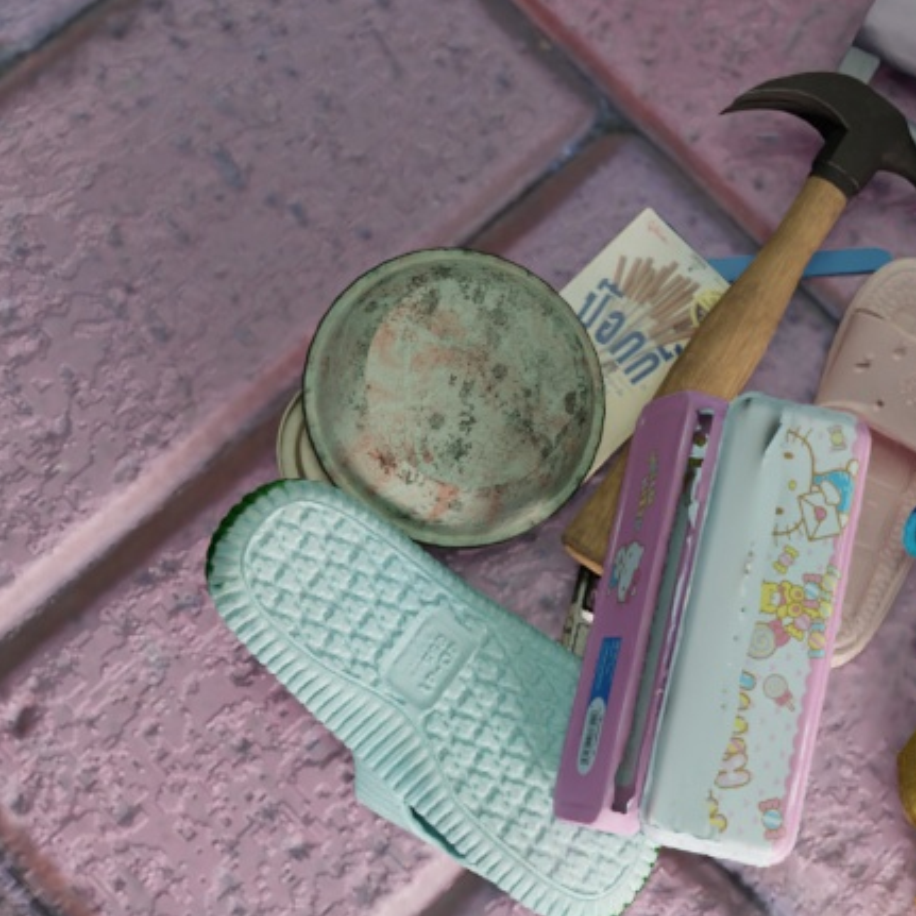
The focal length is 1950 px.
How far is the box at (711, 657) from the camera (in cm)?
91.8
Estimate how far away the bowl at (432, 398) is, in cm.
98.5
